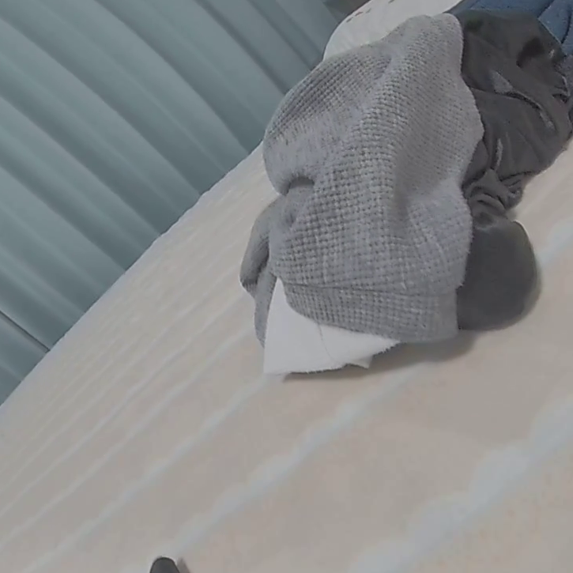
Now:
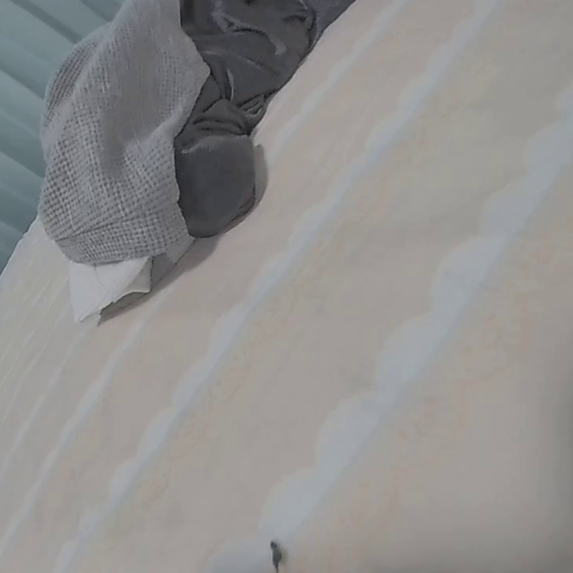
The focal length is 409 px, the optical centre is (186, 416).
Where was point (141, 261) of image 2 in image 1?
[392, 341]
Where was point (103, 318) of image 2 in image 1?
[293, 376]
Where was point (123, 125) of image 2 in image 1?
[406, 172]
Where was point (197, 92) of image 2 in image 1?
[471, 154]
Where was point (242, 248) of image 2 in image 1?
[516, 365]
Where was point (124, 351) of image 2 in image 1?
[328, 433]
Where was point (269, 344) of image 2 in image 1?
[560, 513]
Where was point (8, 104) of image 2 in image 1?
[170, 102]
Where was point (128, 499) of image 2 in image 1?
out of view
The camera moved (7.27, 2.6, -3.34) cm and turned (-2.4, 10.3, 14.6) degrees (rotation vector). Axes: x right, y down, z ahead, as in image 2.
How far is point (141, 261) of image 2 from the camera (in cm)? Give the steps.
Match in image 1: (392, 341)
Lens distortion: too large to triangulate
Depth ≈ 21.3 cm
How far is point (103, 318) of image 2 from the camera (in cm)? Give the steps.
Match in image 1: (293, 376)
Lens distortion: small
With the camera's turn undone = (293, 376) rotated by (2.4, -10.3, -14.6) degrees = (203, 344)
Shift in x = 203 − 103 = 100 px
Pixels from centre = 203 − 186 = 17 px
Depth = (focal length × move right − pixels from centre × move ahead) ÷ shift = (409 × 7.27 − 17 × (-3.34)) ÷ 100 = (2973.43 − (-56.78)) ÷ 100 = 3030.21 ÷ 100 = 30.3 cm
